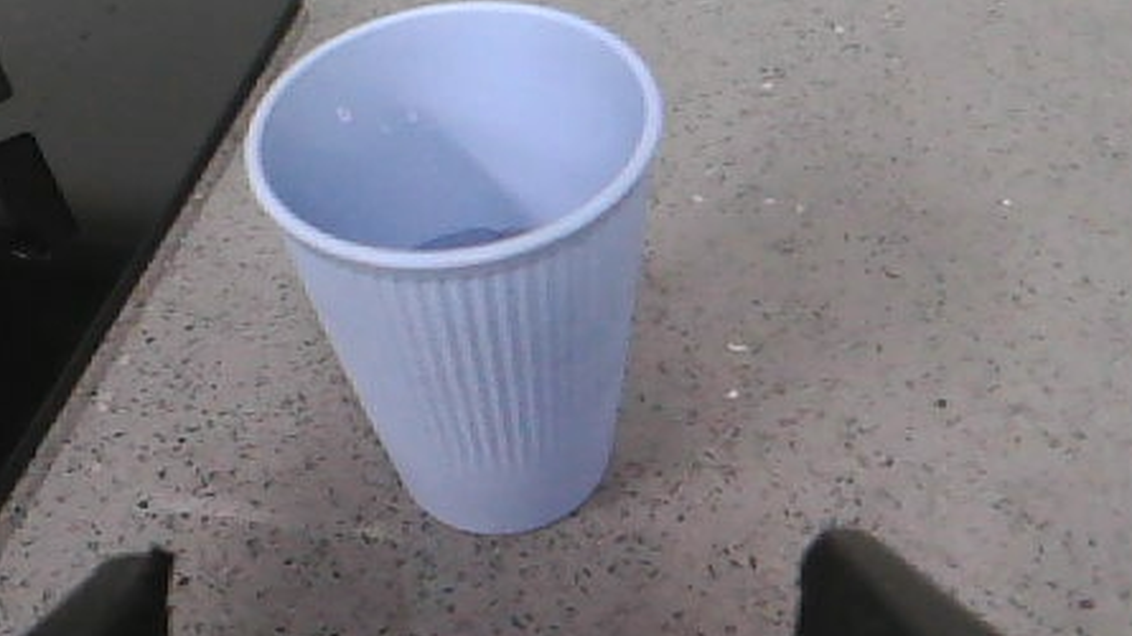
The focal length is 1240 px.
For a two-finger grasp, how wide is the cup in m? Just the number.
0.072

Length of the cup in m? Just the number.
0.112

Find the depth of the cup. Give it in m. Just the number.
0.218

